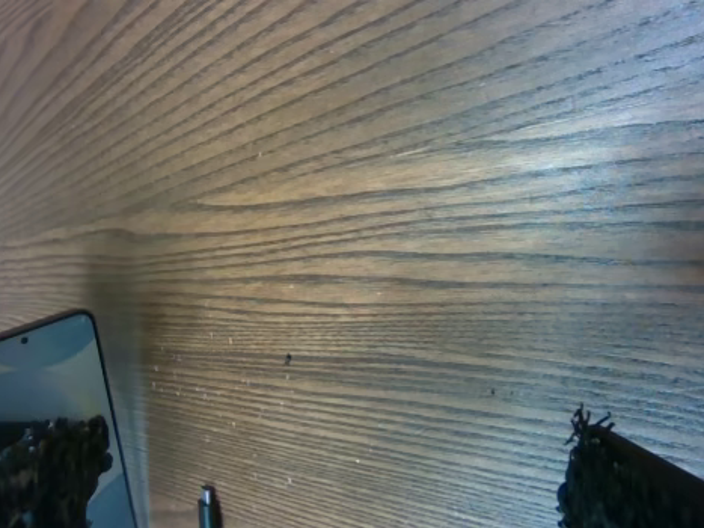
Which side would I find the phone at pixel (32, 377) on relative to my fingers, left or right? left
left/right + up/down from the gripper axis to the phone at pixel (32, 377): left 5.6 inches and down 2.7 inches
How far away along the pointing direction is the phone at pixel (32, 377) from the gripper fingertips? 4.4 inches
